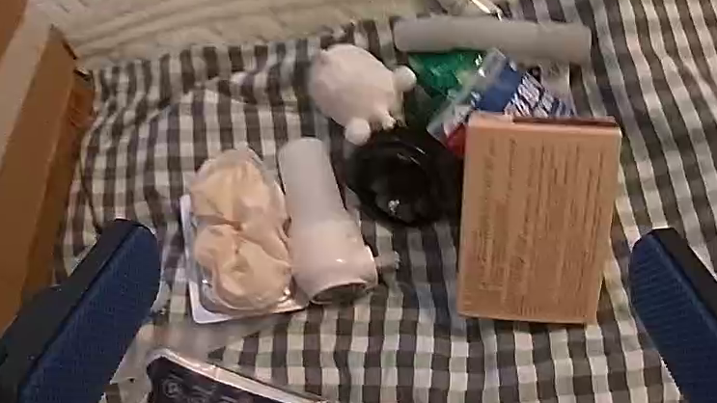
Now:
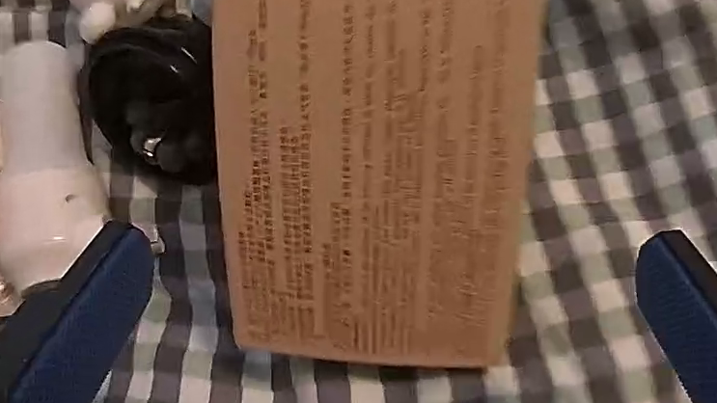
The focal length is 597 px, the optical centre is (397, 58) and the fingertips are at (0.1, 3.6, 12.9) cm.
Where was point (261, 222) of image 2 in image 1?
[481, 246]
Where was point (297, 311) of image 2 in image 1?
[493, 293]
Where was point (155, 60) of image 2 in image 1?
[397, 153]
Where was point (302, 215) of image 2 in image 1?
[502, 242]
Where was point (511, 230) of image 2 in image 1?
[601, 252]
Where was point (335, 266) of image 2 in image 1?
[516, 268]
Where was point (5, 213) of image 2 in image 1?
[300, 247]
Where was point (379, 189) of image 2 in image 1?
[541, 229]
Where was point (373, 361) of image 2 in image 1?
[529, 320]
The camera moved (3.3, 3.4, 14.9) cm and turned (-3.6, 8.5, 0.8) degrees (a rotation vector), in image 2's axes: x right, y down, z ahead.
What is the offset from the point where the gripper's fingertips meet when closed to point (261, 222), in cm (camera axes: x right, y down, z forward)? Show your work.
Match in image 1: (481, 246)
Lens distortion: too large to triangulate
Estimated depth ~ 13.7 cm
Right of the camera ~ -3.2 cm
Down from the camera ~ 3.9 cm
Offset = (right, down, depth) - fingertips = (-3.2, 3.9, 13.7) - (0.1, 3.6, 12.9) = (-3.3, 0.3, 0.8) cm
Is that point where the fingertips would close? maybe
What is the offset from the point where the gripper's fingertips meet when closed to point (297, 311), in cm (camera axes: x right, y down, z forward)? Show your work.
Match in image 1: (493, 293)
Lens distortion: too large to triangulate
Estimated depth ~ 14.2 cm
Right of the camera ~ -2.6 cm
Down from the camera ~ 6.5 cm
Offset = (right, down, depth) - fingertips = (-2.6, 6.5, 14.2) - (0.1, 3.6, 12.9) = (-2.7, 2.9, 1.3) cm
Is that point where the fingertips would close? no
